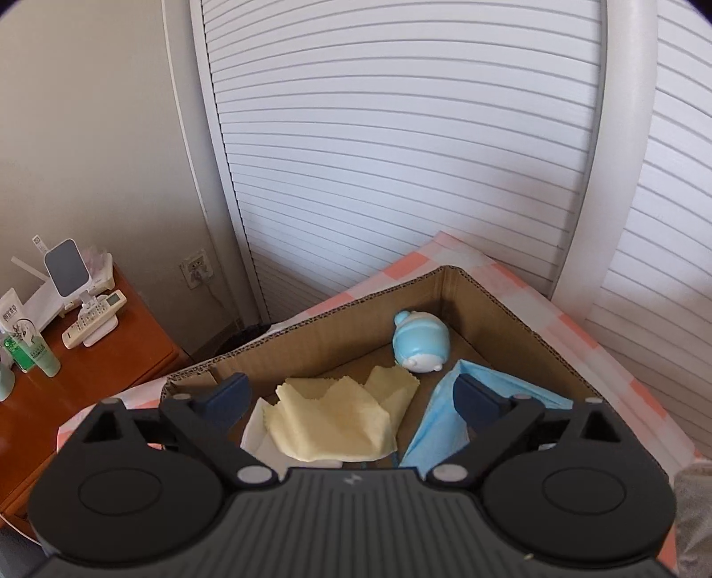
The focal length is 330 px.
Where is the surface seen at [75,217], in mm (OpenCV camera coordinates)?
(-603, -177, 517)

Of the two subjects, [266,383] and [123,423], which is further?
[266,383]

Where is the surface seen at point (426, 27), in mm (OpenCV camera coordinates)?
(86, -316, 282)

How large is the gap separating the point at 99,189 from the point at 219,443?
758 mm

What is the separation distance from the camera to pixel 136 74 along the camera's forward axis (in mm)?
479

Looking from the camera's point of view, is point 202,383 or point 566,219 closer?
point 202,383

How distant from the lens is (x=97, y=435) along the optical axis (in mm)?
65

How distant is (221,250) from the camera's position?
0.876 m

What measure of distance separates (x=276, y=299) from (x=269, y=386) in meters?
0.713

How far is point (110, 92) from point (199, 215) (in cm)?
41.2

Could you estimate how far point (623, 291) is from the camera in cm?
27.5

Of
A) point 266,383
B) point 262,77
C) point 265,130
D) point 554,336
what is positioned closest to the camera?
point 266,383

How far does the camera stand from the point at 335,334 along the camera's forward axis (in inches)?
10.10

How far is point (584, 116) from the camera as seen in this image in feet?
0.776

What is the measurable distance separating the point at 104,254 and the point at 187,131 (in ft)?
1.124

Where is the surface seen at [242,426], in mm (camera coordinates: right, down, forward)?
(-87, 102, 239)

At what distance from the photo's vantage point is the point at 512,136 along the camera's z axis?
1.009 feet

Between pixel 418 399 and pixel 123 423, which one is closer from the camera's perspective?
pixel 123 423

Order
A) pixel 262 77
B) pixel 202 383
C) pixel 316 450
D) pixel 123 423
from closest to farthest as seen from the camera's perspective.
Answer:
pixel 123 423, pixel 316 450, pixel 202 383, pixel 262 77

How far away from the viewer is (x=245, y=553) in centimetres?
3.8

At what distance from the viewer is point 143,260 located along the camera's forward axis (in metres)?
0.712

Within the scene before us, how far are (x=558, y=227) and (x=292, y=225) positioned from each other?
0.517 m

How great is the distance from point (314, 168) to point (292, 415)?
1.514 ft
